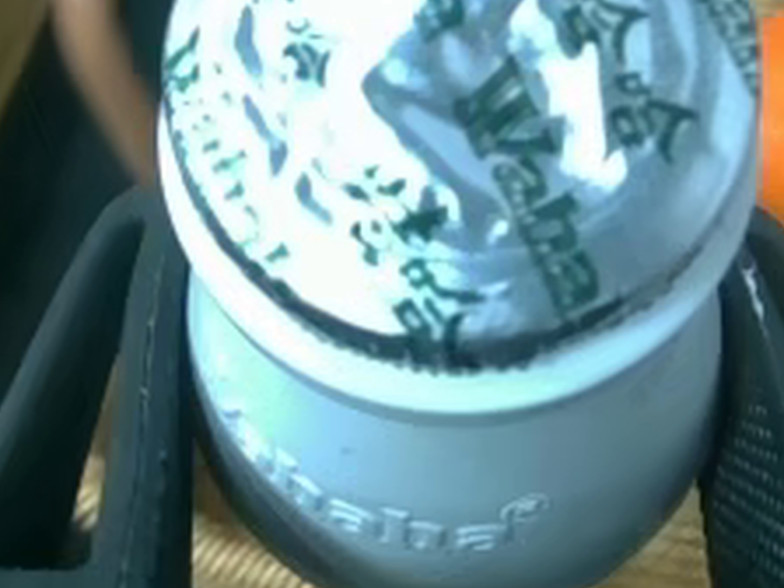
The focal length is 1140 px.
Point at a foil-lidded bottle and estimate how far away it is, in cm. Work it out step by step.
Location: (463, 75)
Endpoints: (170, 204), (743, 226)
Span in pixels = √((743 − 170)² + (226 − 204)²) = 573 px
Physical span ≈ 3.7 cm
Depth = focal length × physical span / span in pixels = 1140 × 3.7 / 573 = 7.4 cm
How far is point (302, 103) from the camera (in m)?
0.070
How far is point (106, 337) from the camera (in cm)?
9.8
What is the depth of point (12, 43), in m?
0.385
